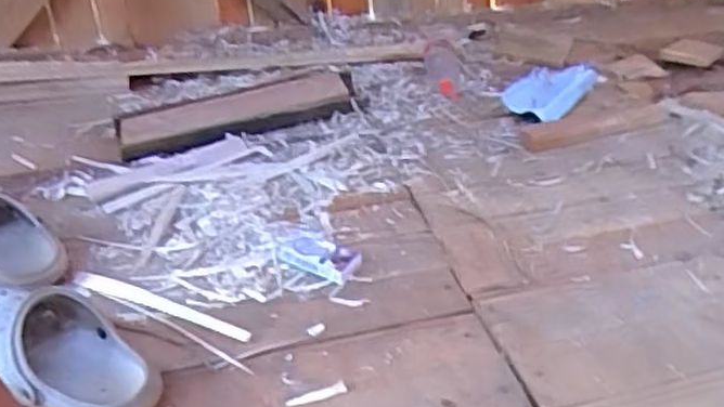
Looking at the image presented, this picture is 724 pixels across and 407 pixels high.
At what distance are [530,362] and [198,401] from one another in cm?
35.7

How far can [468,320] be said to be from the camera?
0.874 m

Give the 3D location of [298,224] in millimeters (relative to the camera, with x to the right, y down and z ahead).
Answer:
(-88, 29, 1039)

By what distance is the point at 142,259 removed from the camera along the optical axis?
3.258 feet

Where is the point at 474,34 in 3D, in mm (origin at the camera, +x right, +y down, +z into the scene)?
(249, -376, 1620)

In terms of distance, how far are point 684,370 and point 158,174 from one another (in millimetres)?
774

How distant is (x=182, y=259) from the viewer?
987mm

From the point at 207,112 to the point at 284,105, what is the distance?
13.2 cm

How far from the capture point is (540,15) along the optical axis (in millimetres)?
1689

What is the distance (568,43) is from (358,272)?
813 millimetres

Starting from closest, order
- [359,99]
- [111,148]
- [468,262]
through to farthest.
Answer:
1. [468,262]
2. [111,148]
3. [359,99]

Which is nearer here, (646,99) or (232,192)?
(232,192)

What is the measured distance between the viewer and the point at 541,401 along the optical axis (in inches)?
30.40

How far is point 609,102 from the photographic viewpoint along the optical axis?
132.9cm

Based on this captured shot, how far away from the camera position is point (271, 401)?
0.782m

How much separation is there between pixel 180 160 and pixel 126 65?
0.359 metres

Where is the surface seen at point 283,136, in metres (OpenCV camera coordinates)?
(-0.131, -0.112, 1.245)

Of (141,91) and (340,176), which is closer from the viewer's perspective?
(340,176)

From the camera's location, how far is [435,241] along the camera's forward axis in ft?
3.320

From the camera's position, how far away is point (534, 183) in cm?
112.5

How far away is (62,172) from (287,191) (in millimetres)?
352

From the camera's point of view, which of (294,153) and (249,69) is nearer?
(294,153)

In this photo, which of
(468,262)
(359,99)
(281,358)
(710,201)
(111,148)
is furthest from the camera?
(359,99)
